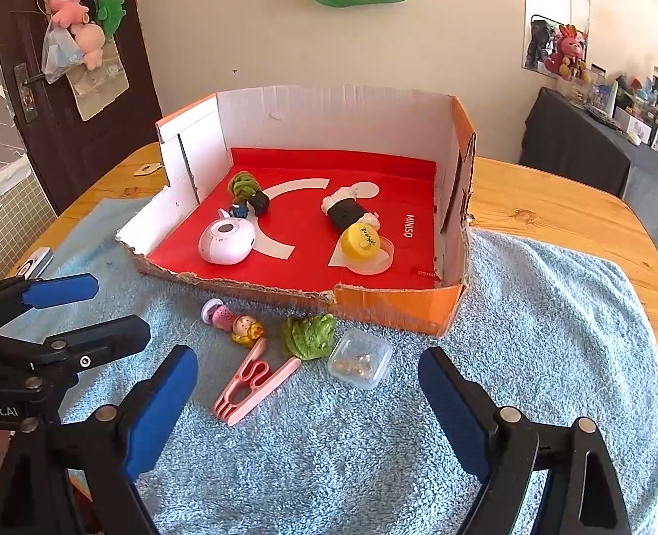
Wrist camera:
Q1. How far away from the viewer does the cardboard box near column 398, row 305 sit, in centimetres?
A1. About 17.0 centimetres

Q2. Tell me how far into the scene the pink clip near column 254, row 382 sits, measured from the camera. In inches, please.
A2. About 6.8 inches

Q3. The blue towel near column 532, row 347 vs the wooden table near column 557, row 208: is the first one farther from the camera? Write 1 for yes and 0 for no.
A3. 0

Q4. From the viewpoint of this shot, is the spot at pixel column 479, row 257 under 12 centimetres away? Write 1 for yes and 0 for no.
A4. 0

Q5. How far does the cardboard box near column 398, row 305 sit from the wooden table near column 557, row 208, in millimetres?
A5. About 321 millimetres

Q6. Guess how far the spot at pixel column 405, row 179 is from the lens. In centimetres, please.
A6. About 33.4 centimetres

